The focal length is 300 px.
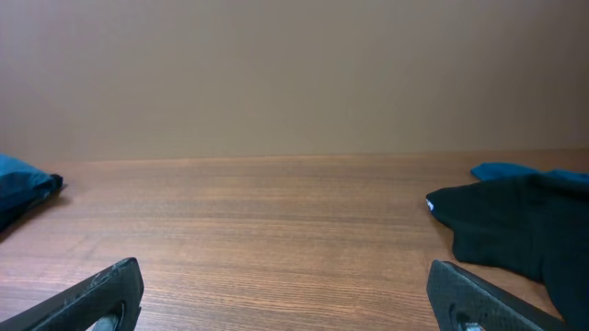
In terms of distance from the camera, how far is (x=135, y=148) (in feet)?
2.321

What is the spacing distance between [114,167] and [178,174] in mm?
188

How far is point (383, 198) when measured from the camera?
1.515ft

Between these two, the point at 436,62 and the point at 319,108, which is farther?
the point at 319,108

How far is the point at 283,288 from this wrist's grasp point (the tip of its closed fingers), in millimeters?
251

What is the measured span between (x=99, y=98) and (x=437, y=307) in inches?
30.15

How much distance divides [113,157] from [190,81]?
0.306m

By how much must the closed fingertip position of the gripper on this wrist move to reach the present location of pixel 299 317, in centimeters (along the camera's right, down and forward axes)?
(0.8, 11.5, 19.5)

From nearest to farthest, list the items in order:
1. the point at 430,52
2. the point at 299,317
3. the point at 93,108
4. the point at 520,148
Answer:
the point at 299,317 < the point at 430,52 < the point at 520,148 < the point at 93,108

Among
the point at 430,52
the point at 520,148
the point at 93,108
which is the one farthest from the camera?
the point at 93,108

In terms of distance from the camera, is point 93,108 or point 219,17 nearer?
point 219,17

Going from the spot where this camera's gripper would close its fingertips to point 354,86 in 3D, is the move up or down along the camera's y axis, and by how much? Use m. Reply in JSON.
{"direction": "up", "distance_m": 0.180}

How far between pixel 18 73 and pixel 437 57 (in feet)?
2.888

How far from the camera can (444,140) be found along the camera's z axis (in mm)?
577

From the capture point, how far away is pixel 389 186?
490 millimetres

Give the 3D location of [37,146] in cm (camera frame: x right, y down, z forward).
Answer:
(-65.3, -4.6, 75.9)

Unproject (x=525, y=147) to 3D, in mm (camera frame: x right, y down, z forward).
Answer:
(441, -32, 557)

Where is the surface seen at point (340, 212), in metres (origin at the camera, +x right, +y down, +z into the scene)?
(0.071, 0.071, 0.439)

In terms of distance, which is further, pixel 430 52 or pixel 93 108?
pixel 93 108

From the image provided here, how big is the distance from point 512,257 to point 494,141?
324mm

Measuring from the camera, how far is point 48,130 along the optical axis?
2.388ft

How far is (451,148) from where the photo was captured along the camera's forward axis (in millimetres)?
581

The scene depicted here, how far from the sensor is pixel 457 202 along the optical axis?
0.397m

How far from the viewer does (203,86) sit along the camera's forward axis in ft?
1.997

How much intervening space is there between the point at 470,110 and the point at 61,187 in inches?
32.65

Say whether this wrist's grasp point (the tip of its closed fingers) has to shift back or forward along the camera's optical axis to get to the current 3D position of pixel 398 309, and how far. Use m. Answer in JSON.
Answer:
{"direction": "forward", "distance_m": 0.193}

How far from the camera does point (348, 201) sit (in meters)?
0.464
